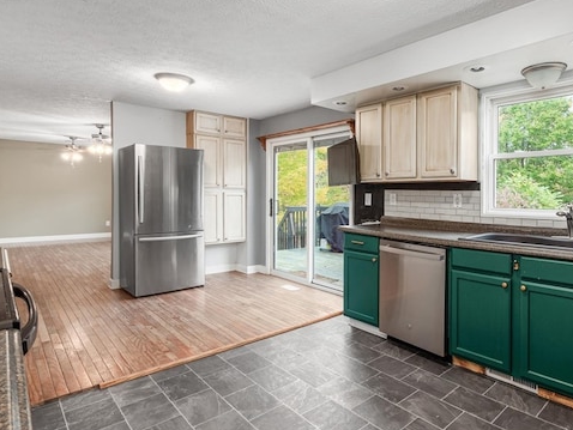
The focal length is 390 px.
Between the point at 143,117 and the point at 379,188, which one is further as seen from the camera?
the point at 143,117

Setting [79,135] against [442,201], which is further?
[79,135]

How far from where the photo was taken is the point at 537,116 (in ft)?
9.65

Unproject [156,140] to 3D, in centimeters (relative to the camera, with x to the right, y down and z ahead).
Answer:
(-173, -100, 541)

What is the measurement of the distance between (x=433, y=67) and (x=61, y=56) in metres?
3.10

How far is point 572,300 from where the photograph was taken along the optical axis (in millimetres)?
2055

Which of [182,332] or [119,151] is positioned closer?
[182,332]

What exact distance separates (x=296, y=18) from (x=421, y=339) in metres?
2.49

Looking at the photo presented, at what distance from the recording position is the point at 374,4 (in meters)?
2.40

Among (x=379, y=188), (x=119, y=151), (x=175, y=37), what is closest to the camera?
(x=175, y=37)

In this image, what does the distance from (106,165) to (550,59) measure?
405 inches

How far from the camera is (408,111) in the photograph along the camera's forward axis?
132 inches

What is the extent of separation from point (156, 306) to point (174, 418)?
2.34 metres

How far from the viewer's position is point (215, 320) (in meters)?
3.85

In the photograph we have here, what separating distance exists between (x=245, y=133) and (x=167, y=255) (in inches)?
87.1

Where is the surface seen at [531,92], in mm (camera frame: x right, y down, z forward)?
(1956, -974, 2921)

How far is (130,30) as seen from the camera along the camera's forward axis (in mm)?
2944

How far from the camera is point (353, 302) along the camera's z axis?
352 cm

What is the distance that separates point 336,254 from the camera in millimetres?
5256

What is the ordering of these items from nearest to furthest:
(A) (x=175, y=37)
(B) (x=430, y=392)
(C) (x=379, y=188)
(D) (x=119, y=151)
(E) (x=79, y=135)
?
(B) (x=430, y=392)
(A) (x=175, y=37)
(C) (x=379, y=188)
(D) (x=119, y=151)
(E) (x=79, y=135)

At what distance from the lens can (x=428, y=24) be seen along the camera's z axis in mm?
2638

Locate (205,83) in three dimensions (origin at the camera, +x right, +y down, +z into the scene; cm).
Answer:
(-83, -138, 418)

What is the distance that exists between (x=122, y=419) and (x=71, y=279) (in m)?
4.23
